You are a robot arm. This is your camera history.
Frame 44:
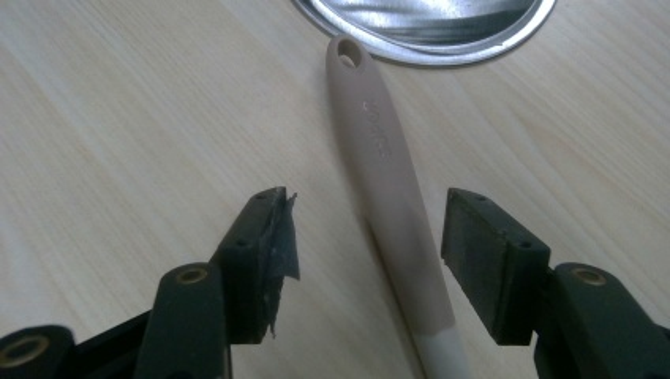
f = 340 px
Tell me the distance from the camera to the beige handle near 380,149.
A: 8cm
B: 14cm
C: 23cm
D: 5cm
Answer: B
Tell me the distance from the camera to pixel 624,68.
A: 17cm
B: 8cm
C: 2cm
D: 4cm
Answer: A
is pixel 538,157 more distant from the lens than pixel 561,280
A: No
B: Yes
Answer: B
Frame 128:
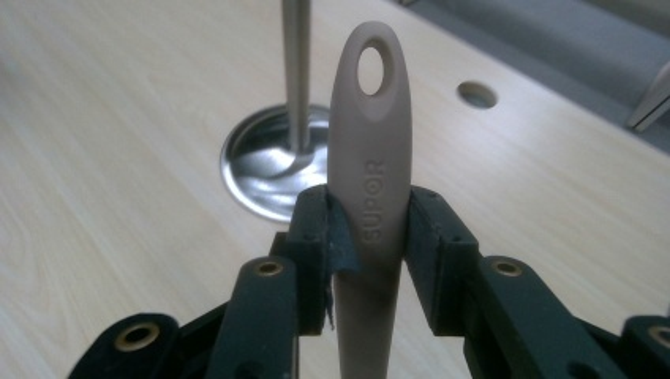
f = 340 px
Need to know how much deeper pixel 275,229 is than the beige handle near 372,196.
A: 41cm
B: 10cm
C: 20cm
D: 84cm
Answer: C
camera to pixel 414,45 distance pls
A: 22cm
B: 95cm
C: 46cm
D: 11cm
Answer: C
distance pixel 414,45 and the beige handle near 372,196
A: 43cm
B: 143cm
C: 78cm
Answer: A
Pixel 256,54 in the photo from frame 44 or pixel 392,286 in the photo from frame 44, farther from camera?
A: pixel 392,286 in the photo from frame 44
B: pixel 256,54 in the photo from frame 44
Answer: B
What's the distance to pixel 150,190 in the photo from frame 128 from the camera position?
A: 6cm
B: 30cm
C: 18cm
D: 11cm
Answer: B
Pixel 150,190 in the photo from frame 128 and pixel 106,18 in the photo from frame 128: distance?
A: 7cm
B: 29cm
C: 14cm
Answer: B
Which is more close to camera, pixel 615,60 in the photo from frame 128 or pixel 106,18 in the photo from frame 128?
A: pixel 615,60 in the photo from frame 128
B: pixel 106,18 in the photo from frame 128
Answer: B
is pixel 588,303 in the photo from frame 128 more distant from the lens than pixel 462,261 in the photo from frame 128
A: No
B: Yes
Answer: B
